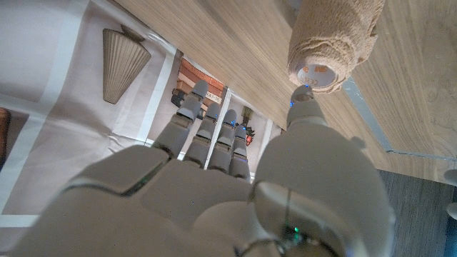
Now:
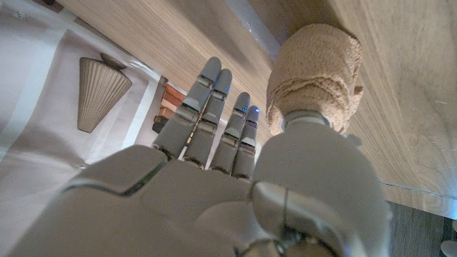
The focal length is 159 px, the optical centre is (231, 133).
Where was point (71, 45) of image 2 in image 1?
[94, 16]
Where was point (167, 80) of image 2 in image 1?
[182, 54]
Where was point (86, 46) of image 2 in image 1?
[107, 17]
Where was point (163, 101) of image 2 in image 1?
[180, 74]
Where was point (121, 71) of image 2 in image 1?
[141, 43]
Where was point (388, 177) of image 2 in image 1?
[401, 144]
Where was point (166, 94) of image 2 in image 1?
[182, 68]
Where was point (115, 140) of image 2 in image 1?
[137, 111]
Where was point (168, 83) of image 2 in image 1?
[184, 57]
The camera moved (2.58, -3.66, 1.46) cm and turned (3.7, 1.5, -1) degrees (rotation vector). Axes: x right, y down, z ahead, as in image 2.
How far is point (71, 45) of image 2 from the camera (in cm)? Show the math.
Match in image 1: (94, 16)
Lens distortion: small, but non-square pixels can throw off triangulation
Depth by eye ≈ 26.2 cm
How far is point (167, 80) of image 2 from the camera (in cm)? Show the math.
Match in image 1: (182, 54)
Lens distortion: small, but non-square pixels can throw off triangulation
Depth by eye ≈ 36.9 cm
